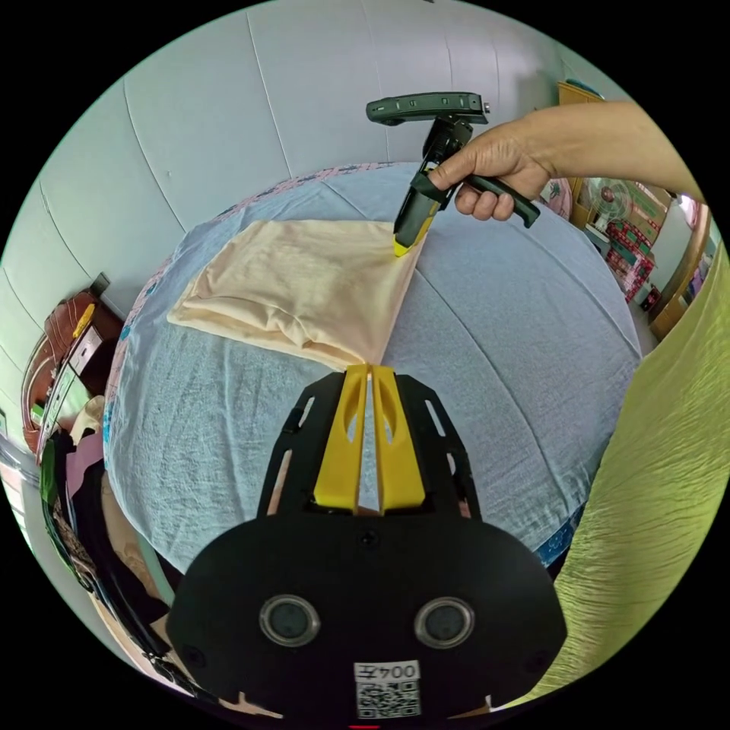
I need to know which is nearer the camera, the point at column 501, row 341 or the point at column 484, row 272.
The point at column 501, row 341 is in front.
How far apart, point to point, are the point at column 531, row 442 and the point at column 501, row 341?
Approximately 11.1 centimeters.
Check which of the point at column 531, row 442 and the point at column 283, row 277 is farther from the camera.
It's the point at column 283, row 277.
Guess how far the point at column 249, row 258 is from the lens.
I'd say 31.6 centimeters.
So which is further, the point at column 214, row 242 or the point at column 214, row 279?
Looks like the point at column 214, row 242.
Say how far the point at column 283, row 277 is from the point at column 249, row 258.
Best guess: 11.2 centimeters.
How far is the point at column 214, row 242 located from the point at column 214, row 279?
Approximately 31.4 centimeters.
